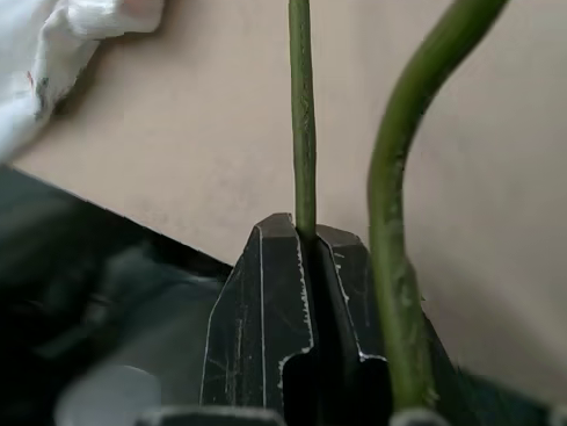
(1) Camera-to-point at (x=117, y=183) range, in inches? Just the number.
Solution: 6.5
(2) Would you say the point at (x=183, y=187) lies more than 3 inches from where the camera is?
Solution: yes
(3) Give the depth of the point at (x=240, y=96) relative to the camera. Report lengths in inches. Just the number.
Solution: 5.8
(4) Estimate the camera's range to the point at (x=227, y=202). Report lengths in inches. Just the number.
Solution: 5.8
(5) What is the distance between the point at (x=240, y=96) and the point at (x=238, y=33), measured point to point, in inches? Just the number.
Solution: 0.9
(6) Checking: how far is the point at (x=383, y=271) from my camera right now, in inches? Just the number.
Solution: 2.3
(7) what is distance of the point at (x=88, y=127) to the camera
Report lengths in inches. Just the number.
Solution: 6.8
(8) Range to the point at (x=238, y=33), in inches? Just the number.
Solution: 5.9
